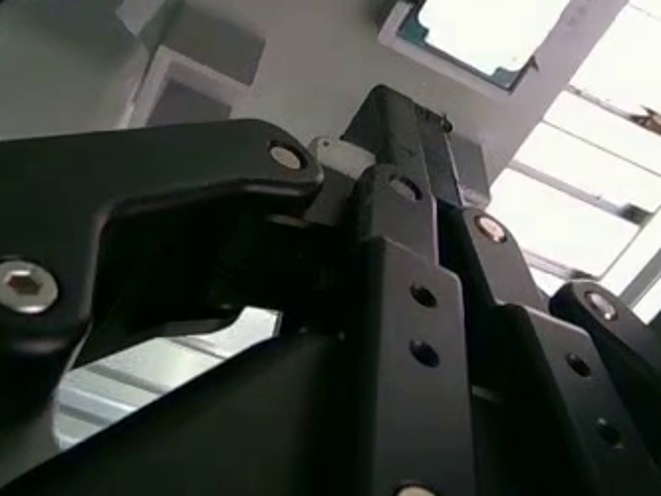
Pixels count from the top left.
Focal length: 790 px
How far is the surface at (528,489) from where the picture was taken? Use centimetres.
8.6 cm
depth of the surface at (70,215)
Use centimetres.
8.4 cm
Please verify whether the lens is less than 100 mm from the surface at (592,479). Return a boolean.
True
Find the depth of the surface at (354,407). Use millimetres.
76 mm
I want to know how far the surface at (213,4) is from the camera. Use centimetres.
28.0 cm
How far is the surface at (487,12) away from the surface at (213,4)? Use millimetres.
98 mm
